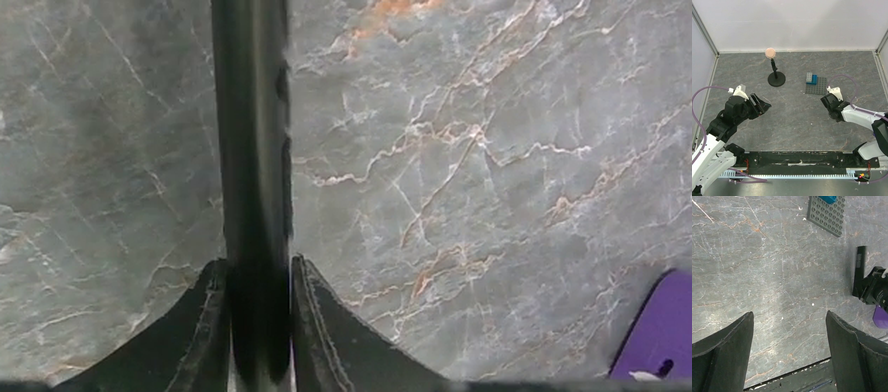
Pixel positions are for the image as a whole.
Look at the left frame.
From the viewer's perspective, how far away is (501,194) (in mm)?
221

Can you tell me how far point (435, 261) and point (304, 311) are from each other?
10.6cm

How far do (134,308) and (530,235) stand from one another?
0.147 metres

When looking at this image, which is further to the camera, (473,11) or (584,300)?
(584,300)

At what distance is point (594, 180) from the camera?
0.248 metres

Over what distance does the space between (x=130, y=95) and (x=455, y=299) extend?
133 millimetres

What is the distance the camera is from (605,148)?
248 millimetres

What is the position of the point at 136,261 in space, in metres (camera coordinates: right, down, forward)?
(-0.054, 0.017, 0.151)

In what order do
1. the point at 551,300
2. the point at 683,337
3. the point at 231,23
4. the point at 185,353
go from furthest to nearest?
the point at 683,337, the point at 551,300, the point at 231,23, the point at 185,353

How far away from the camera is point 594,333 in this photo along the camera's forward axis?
270mm

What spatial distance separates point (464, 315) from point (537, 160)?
6.1cm

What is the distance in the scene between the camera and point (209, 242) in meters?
0.162

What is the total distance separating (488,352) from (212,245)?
122mm

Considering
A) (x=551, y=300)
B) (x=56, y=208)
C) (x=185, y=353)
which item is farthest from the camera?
(x=551, y=300)

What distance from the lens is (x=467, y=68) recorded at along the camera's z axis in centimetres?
20.0

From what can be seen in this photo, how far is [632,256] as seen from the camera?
273 millimetres

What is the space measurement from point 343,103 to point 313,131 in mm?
13

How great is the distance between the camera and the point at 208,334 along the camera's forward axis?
97 millimetres

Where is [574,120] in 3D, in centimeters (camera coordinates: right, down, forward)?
(8.2, -2.7, 23.4)

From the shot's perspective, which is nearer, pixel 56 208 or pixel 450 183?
pixel 56 208

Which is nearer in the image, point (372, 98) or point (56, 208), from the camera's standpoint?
point (56, 208)

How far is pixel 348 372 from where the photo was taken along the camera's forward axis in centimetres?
8.1

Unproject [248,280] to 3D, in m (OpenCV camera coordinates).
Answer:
(-0.021, 0.018, 0.129)
